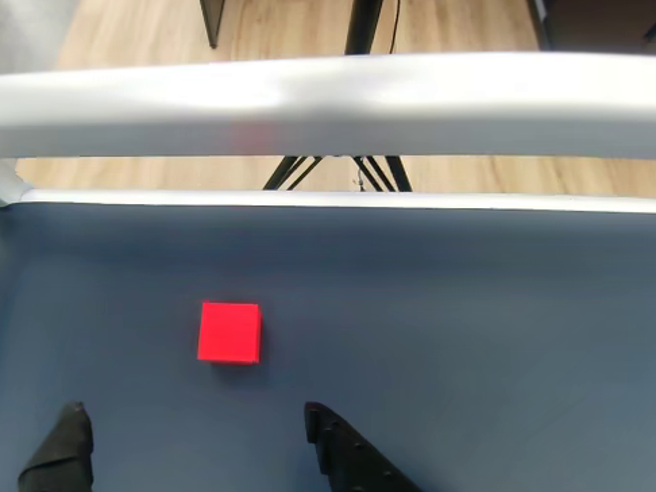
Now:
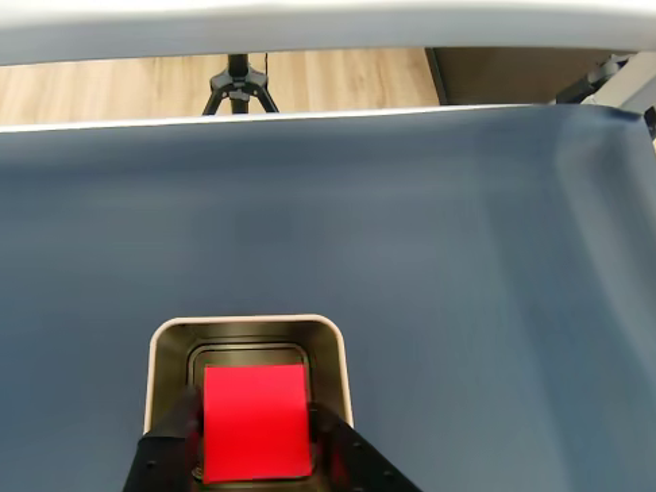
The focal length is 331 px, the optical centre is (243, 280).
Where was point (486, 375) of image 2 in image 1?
out of view
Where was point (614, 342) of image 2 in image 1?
out of view
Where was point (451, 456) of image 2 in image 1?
out of view
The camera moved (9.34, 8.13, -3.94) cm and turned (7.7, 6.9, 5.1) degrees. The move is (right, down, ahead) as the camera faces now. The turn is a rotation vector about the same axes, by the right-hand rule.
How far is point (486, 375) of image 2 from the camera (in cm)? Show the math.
In image 1: out of view, so can't triangulate
Depth by eye: about 18.9 cm
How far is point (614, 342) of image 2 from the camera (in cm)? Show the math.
In image 1: out of view, so can't triangulate
Depth by eye: about 19.2 cm
